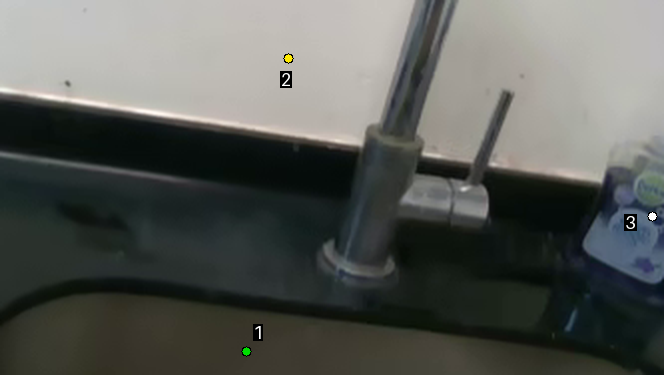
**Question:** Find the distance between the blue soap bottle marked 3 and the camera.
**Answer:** 47.8 cm.

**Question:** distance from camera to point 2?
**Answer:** 47.8 cm.

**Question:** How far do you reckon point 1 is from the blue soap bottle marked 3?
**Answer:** 29.5 cm.

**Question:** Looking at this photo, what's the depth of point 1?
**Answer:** 35.5 cm.

